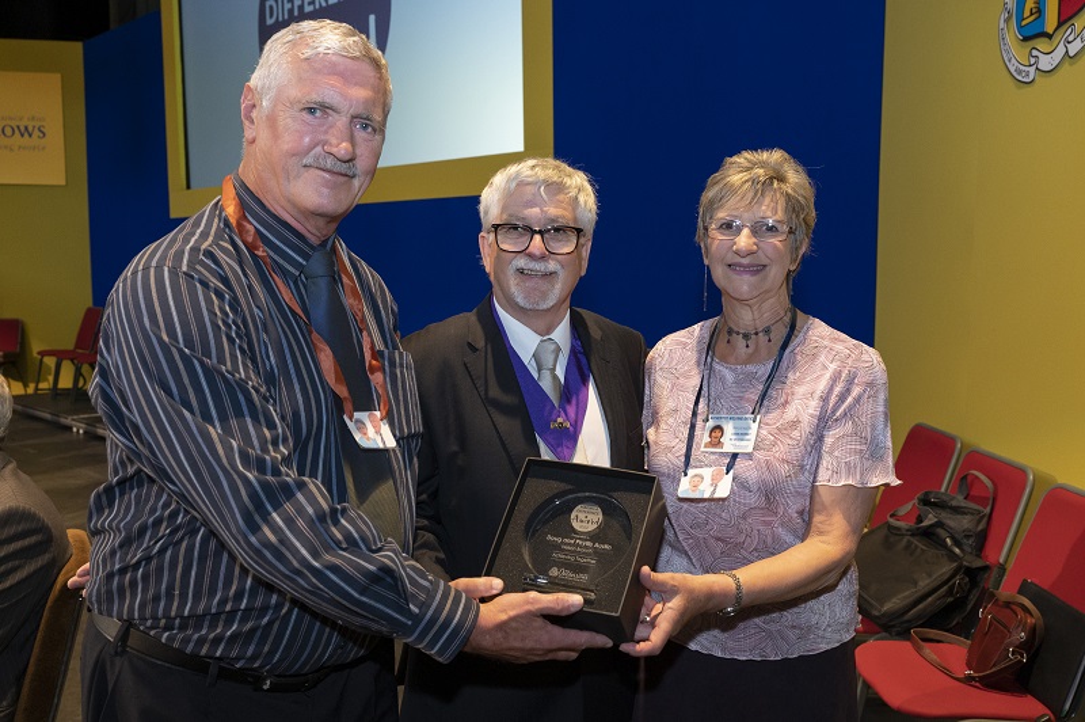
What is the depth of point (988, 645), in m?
2.67
